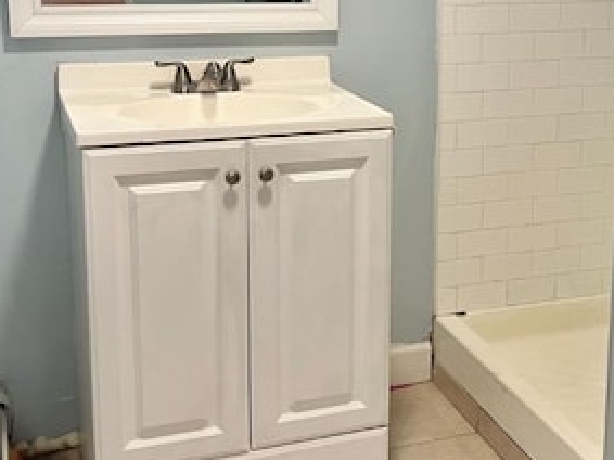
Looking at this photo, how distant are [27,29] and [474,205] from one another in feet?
4.26

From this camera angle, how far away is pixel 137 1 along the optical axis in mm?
2621

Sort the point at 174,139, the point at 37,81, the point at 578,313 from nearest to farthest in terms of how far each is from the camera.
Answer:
the point at 174,139
the point at 37,81
the point at 578,313

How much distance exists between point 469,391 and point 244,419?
0.73m

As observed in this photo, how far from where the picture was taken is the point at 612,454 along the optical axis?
6.94 feet

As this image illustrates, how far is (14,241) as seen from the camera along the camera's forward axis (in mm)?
2693

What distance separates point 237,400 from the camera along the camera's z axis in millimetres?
2419

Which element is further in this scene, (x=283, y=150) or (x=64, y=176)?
(x=64, y=176)

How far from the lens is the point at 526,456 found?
8.39 ft

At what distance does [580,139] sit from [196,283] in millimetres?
1325

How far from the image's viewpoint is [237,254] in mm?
2317

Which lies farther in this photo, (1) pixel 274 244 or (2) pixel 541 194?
(2) pixel 541 194

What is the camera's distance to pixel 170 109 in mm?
2609

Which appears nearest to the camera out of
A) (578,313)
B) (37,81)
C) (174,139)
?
(174,139)

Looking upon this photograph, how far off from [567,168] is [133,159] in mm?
1414

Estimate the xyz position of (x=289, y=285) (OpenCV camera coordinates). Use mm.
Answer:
(-35, 121, 2377)

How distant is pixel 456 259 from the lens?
3054mm

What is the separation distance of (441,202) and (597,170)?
1.66ft

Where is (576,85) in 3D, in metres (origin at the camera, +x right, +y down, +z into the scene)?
(0.79, -0.42, 2.99)

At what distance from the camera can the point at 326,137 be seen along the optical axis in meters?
2.30

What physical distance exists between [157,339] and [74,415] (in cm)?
63

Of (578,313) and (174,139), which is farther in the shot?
(578,313)

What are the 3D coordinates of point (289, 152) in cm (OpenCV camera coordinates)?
(-4, -17, 228)
